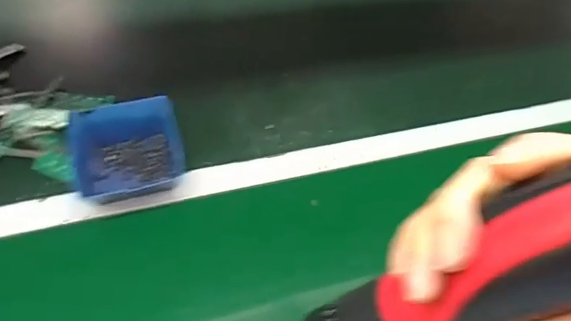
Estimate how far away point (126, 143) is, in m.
0.49
